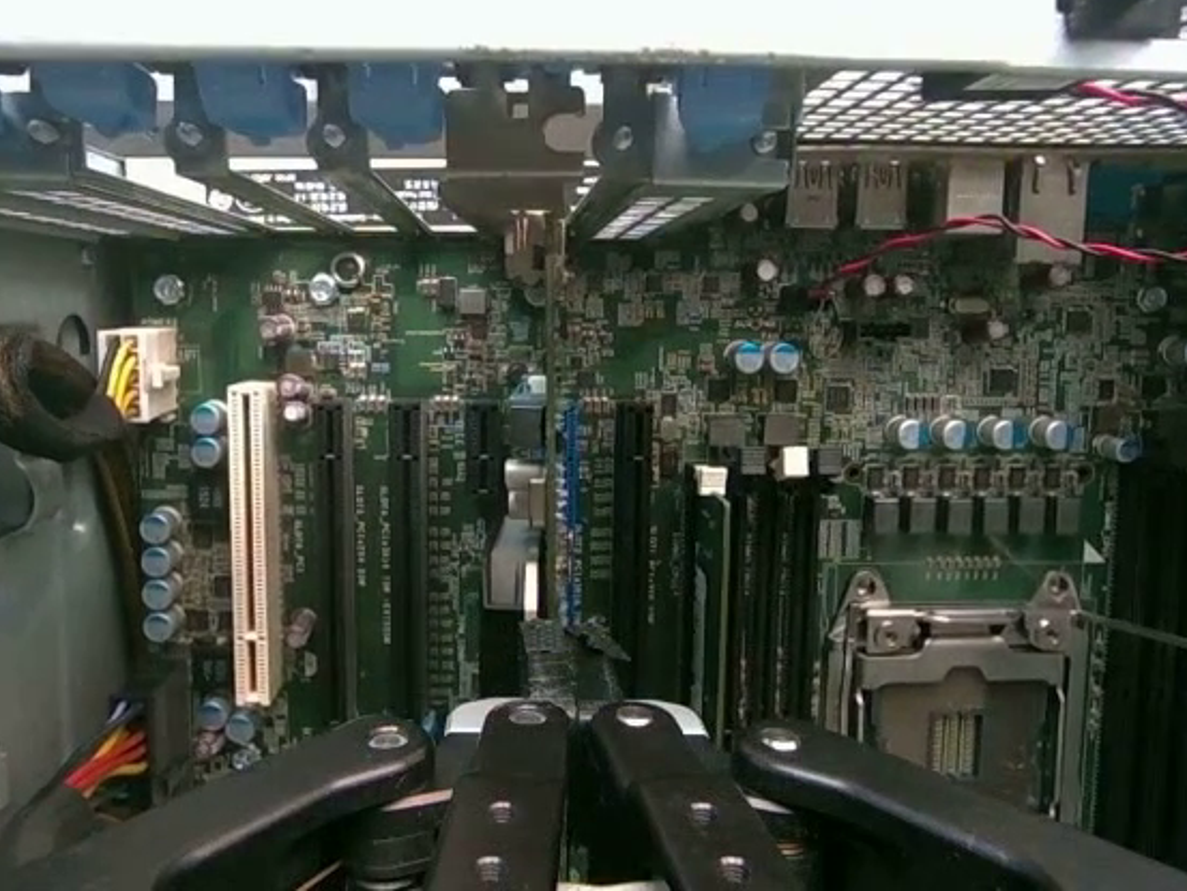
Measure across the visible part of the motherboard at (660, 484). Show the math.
Real size ~ 27.2 cm
Opposite edges: (143, 458), (1112, 508)
Size in pixels = sqrt((1112 - 143)**2 + (508 - 458)**2) = 970 px
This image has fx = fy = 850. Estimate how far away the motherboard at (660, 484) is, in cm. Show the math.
Depth = focal length * real size / size in pixels = 850 * 27.2 / 970 = 23.8 cm
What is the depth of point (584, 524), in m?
0.235
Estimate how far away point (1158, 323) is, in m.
0.235
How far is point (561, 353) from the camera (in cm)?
23.1
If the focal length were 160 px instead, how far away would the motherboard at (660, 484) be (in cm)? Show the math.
Depth = focal length * real size / size in pixels = 160 * 27.2 / 970 = 4.5 cm
